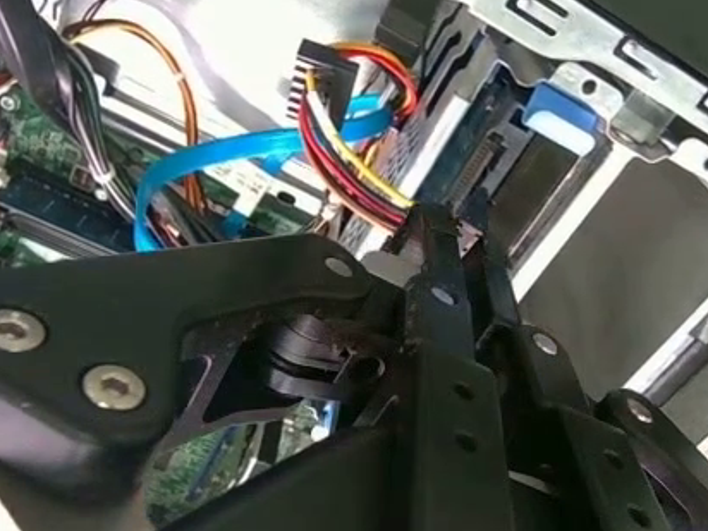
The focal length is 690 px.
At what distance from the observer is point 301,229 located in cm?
33.6

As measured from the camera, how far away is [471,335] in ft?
0.363

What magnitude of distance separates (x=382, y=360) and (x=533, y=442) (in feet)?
0.089

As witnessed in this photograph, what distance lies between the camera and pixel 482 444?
8.0 cm

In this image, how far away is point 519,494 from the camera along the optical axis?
87 mm

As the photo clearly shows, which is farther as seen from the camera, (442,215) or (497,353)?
(442,215)

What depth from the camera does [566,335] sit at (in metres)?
0.266

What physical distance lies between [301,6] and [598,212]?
15.4 centimetres

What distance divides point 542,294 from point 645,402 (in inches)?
7.37

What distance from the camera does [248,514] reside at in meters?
0.067

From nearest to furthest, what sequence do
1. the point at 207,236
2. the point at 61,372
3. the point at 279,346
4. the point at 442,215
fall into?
the point at 61,372 → the point at 279,346 → the point at 442,215 → the point at 207,236

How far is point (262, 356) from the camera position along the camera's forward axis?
109 millimetres

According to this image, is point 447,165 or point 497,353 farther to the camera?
point 447,165

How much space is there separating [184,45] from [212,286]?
0.242 meters

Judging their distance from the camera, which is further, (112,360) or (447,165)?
(447,165)

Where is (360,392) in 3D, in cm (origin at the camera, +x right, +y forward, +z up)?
(0.1, 11.0, -2.1)

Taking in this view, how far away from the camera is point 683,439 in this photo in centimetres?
11.2

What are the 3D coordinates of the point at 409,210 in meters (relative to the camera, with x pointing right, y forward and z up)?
(0.013, 0.153, 0.012)

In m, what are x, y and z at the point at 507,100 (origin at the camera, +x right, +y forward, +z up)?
(0.036, 0.159, 0.039)

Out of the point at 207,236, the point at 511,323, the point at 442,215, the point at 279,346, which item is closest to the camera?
the point at 279,346

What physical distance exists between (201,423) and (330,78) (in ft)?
0.333

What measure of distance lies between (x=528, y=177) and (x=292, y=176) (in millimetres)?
179

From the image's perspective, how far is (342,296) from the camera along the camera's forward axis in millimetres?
111
